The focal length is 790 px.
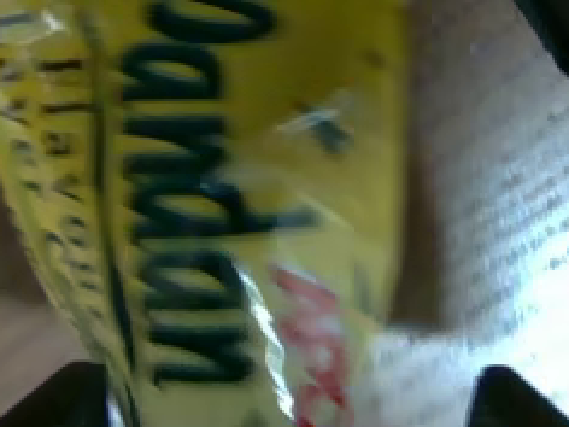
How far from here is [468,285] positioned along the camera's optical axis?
0.352ft

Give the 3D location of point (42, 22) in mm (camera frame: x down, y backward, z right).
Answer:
(-18, -73, -23)

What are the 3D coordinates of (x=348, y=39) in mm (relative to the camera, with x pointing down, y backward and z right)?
(-17, -73, 6)

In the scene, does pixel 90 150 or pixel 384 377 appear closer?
pixel 90 150

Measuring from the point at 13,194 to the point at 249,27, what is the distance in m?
0.030

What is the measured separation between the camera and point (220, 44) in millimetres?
72

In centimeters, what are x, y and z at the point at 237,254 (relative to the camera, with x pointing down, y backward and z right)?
(0.4, -7.7, -0.5)

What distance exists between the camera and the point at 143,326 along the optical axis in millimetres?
79

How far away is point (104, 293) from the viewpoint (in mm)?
79

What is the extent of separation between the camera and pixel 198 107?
7.3cm

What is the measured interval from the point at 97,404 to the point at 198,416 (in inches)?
0.73

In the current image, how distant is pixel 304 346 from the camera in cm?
8.0

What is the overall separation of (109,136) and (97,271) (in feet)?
0.045

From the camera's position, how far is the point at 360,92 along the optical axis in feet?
0.247

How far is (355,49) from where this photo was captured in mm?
74

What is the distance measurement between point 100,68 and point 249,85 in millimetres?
14

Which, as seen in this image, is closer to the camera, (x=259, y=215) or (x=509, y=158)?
(x=259, y=215)

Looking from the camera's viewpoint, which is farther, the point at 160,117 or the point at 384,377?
the point at 384,377

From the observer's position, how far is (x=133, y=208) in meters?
0.076
